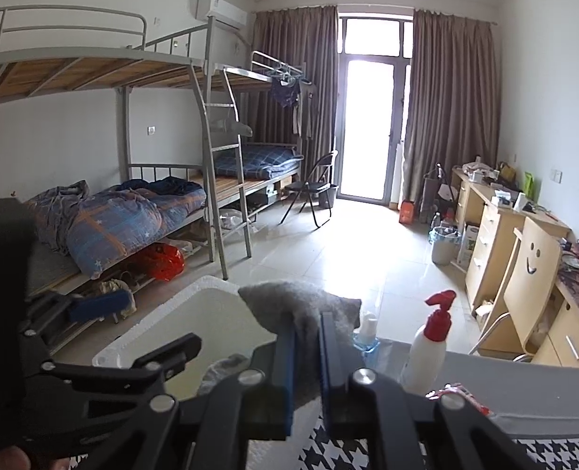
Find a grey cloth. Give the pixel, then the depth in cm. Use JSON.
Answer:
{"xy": [301, 303], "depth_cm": 11.6}

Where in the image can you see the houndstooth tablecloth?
(564, 458)

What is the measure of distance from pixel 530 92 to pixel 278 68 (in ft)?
8.272

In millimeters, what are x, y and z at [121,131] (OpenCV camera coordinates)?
(-1508, -936, 2140)

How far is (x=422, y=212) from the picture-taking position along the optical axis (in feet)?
9.994

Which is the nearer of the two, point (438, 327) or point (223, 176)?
point (438, 327)

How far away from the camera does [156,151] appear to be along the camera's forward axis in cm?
262.3

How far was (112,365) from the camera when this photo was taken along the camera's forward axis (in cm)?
19.3

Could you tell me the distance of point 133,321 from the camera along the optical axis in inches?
58.15

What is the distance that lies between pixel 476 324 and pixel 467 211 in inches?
42.35

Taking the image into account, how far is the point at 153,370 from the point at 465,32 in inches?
161.42

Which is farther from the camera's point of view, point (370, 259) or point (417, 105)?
point (417, 105)

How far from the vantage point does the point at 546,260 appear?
2.305ft

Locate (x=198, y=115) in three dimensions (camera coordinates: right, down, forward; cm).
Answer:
(-107.8, -140.4, 306.9)

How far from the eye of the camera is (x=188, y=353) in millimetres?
159

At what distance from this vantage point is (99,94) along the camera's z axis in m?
1.800

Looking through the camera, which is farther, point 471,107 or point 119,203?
point 471,107

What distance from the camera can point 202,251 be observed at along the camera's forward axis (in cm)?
234.5

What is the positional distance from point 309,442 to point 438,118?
142.48 inches
